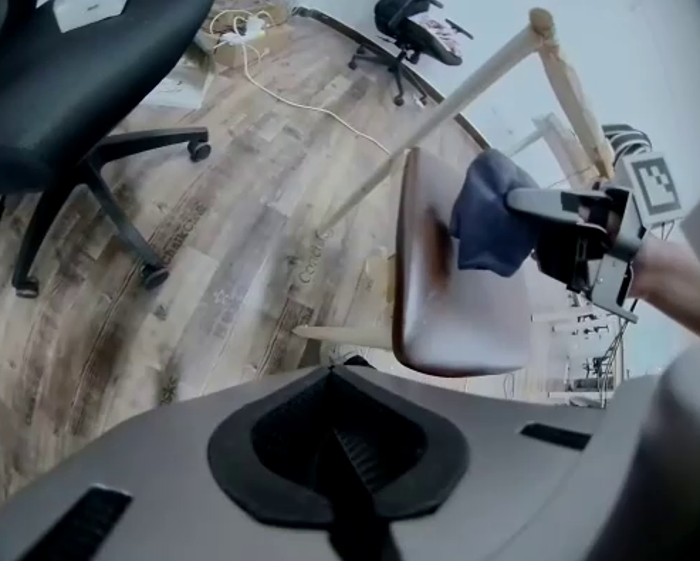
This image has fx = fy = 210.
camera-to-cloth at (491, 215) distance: 216 mm
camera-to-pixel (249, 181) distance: 570 mm
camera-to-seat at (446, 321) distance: 236 mm
